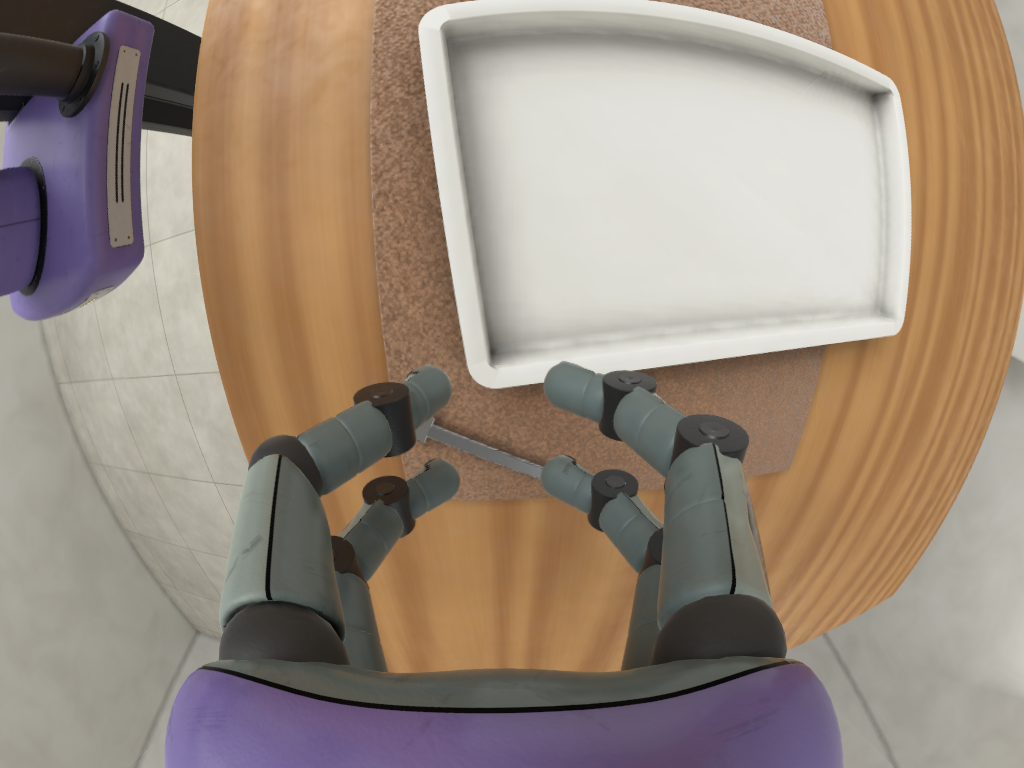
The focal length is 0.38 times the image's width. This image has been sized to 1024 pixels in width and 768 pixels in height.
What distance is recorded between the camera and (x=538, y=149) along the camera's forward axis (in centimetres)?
24.9

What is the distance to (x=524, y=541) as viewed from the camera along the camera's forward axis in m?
0.41

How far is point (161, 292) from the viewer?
37.90 inches

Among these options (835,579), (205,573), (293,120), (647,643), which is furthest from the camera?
(205,573)

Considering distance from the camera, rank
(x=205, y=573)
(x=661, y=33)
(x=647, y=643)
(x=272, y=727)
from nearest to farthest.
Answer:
(x=272, y=727) → (x=647, y=643) → (x=661, y=33) → (x=205, y=573)

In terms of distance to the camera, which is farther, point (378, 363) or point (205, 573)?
point (205, 573)

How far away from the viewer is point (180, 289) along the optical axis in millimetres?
968

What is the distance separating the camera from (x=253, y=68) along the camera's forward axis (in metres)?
0.21

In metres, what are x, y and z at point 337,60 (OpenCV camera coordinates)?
(-0.142, -0.264, 0.216)

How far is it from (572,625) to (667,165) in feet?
1.89

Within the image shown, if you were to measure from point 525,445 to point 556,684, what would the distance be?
32.4 centimetres

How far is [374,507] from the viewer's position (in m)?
0.11

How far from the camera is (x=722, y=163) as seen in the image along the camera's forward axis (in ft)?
0.82

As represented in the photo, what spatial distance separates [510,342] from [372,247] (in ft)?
0.45

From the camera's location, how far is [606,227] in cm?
27.3

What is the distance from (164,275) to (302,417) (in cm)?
125.6

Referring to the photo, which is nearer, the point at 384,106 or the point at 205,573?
the point at 384,106

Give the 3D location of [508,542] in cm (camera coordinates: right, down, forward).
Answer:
(-0.4, 17.7, 41.0)

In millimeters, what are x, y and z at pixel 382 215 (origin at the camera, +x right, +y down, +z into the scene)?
(-100, -130, 268)

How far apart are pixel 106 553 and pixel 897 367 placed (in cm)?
329.3

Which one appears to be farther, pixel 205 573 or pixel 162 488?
pixel 205 573

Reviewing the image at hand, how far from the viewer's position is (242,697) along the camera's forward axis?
0.02 meters

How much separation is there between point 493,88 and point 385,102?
8.3 centimetres
